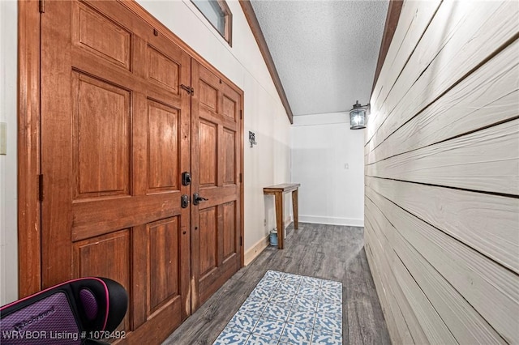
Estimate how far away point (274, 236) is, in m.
3.389
